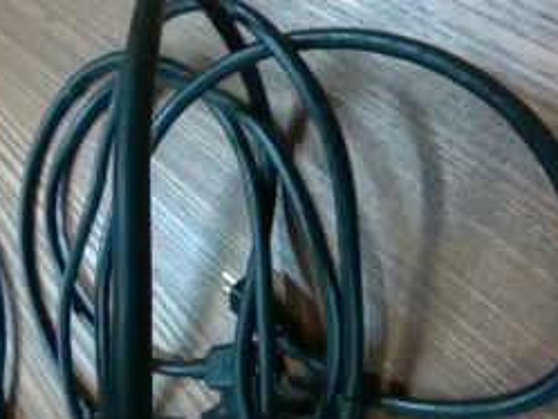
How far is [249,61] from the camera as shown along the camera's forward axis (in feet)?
0.716

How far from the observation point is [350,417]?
0.707 ft

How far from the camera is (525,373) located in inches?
7.78

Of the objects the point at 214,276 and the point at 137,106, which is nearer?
the point at 137,106

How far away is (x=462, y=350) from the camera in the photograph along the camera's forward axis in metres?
0.207

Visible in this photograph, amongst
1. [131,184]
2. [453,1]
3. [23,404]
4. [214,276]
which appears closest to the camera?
[131,184]

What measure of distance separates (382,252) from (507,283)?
0.035 m

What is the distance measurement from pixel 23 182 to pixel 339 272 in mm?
153

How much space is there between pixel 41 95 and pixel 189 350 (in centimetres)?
13.3

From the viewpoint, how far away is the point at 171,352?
0.271m

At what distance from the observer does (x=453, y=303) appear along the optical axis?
20.8 centimetres

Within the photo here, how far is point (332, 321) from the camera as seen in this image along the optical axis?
21.7 cm

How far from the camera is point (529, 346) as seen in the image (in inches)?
7.76

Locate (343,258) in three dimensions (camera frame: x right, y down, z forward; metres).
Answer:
(0.017, 0.014, 0.214)

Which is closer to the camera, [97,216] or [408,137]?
[408,137]

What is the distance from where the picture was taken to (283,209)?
237mm

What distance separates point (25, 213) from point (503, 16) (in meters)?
0.206

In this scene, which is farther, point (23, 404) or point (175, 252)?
point (23, 404)

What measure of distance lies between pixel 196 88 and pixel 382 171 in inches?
2.50

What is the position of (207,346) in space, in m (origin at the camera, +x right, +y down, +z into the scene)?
(-0.026, 0.048, 0.260)

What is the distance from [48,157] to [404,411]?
181mm

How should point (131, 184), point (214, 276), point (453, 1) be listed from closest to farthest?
1. point (131, 184)
2. point (453, 1)
3. point (214, 276)

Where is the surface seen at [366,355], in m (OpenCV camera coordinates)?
(0.024, 0.043, 0.223)
